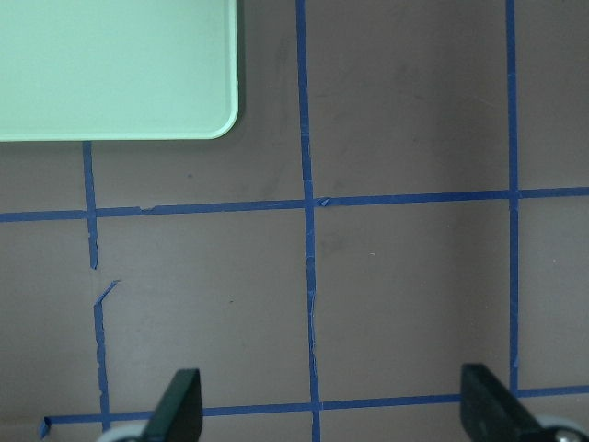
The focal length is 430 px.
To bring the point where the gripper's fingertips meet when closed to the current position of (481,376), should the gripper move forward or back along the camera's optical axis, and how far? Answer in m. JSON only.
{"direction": "back", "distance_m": 0.027}

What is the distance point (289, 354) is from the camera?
1.628 feet

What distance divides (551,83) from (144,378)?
22.61 inches

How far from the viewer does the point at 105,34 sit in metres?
0.459

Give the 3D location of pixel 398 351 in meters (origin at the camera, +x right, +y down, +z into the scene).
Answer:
(0.120, 0.151, 0.501)

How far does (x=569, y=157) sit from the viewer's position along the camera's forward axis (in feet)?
1.606

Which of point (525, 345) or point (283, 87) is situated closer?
point (283, 87)

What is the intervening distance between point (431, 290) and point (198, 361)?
28.2 centimetres

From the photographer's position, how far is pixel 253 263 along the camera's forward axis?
19.16 inches

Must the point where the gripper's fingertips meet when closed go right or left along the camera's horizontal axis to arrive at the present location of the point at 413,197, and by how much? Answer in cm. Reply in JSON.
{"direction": "right", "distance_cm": 12.2}

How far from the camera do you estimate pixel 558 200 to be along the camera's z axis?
49.3cm

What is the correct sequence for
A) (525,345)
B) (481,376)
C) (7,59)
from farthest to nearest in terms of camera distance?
(525,345) → (7,59) → (481,376)

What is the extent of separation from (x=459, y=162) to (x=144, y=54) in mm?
370

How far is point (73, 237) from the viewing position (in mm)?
477

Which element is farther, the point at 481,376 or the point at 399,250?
the point at 399,250

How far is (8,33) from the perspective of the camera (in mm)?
454

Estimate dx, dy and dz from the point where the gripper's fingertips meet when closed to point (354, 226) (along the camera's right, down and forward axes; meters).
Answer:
(0.055, -0.054, 0.327)

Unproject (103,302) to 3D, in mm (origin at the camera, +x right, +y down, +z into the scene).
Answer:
(-218, 91, 484)

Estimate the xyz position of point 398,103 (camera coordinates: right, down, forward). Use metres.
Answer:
(0.116, -0.133, 0.479)

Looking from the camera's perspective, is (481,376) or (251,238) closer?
(481,376)

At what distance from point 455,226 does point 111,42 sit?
0.432 metres

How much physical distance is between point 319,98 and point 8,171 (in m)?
0.353

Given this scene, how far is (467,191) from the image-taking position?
48.9cm

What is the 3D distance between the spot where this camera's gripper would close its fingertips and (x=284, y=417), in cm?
38.3

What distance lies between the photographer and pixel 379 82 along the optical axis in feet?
1.562

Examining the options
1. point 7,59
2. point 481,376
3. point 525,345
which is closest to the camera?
point 481,376

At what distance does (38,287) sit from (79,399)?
0.137 metres
